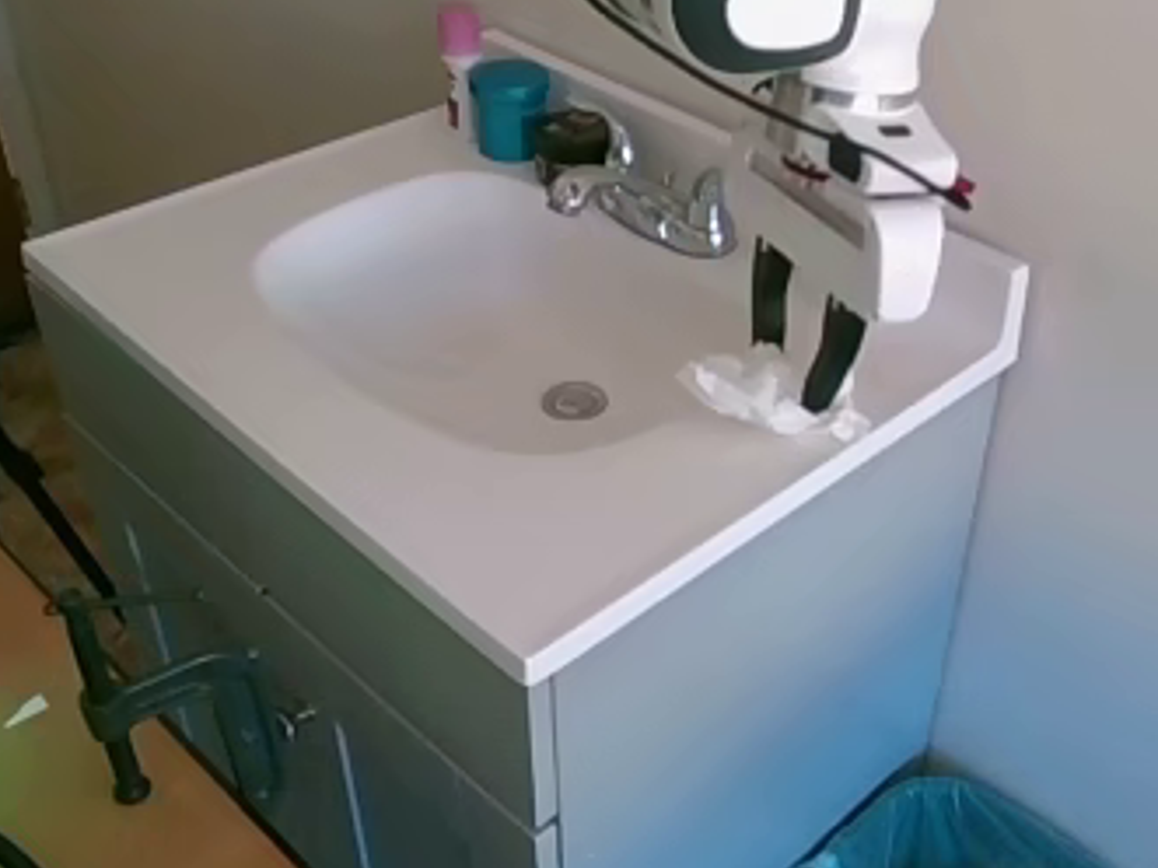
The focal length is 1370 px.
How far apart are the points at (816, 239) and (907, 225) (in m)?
0.080
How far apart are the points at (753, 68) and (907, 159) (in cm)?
10.3
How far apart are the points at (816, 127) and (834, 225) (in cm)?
6.3
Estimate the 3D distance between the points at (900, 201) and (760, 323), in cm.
18.1
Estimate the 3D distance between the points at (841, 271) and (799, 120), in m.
0.093
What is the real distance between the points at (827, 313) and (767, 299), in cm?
7.8
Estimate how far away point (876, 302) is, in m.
0.800
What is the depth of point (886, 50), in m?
0.787
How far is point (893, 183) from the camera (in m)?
0.776
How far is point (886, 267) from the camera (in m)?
0.789
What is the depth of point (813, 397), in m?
0.891
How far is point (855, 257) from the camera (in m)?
0.815
